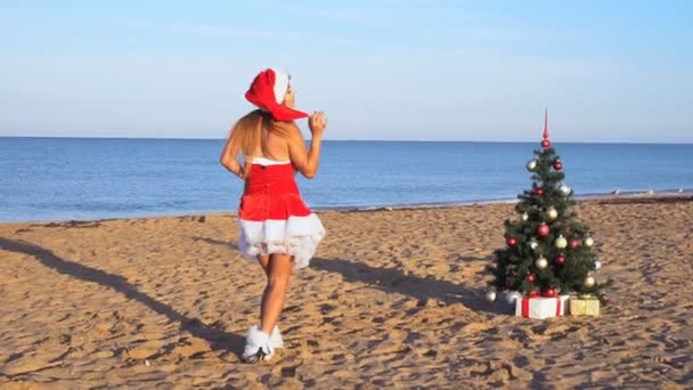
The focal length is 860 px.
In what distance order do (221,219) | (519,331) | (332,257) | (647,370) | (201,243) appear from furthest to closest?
(221,219) > (201,243) > (332,257) > (519,331) > (647,370)

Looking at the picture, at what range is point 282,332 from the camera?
646 cm

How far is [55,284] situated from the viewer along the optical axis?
925 cm

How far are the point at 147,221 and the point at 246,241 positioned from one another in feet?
40.7

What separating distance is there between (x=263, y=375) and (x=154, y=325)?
2044 mm

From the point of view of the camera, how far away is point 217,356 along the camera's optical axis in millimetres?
5711

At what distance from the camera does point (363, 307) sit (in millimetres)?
7527

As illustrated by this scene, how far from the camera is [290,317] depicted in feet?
23.2

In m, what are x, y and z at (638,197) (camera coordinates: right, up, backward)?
(8.72, -0.08, -25.56)

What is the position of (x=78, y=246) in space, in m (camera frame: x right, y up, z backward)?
(-3.98, -0.77, -12.73)

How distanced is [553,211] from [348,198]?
29060 mm

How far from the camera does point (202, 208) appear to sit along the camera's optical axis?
3088 cm

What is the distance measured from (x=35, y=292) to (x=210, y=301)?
2.03 metres

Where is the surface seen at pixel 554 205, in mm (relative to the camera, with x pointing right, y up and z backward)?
(1697, -88, -6992)

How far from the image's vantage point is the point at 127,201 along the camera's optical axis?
3409 cm

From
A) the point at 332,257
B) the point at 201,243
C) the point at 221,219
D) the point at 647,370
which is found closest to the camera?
the point at 647,370

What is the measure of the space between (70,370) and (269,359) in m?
1.26

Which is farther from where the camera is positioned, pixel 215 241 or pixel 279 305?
pixel 215 241

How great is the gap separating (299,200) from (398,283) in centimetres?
354

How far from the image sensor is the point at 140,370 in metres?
5.37

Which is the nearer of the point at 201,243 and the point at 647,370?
the point at 647,370

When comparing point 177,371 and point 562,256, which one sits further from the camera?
point 562,256

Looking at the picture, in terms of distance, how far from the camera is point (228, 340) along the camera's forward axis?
20.6ft
